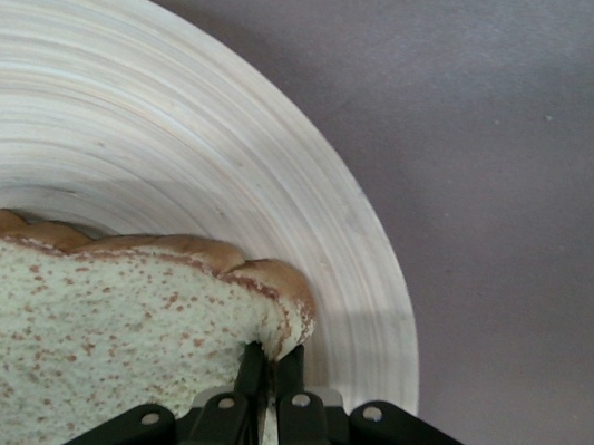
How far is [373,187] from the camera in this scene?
181mm

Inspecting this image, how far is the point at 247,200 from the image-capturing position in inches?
5.63

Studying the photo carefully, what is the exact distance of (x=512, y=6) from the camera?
16.4cm

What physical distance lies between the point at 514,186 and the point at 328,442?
0.446 ft

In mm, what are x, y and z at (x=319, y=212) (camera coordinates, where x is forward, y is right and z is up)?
(141, 7, 3)

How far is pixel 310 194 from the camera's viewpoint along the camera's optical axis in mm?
139

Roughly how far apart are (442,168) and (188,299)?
114mm

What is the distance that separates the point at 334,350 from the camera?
0.158 metres

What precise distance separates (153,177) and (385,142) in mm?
92

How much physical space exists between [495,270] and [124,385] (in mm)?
158

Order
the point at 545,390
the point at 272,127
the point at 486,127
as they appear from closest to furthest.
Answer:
the point at 272,127 < the point at 486,127 < the point at 545,390

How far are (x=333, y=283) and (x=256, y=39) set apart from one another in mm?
99

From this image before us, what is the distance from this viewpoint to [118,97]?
13.4cm

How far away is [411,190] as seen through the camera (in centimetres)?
18.1

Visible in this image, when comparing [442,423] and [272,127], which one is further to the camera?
[442,423]

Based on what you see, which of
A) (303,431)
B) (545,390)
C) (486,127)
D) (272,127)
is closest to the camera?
(303,431)

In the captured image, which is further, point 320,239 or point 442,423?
point 442,423

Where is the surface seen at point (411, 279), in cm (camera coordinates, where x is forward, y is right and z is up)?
(19.0, 5.1, -2.5)

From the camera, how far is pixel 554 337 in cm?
19.6

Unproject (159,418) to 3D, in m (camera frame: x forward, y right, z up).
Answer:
(0.111, -0.035, -0.050)

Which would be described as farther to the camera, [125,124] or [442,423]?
[442,423]

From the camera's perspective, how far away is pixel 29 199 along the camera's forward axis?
0.154m

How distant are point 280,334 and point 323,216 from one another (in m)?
0.040
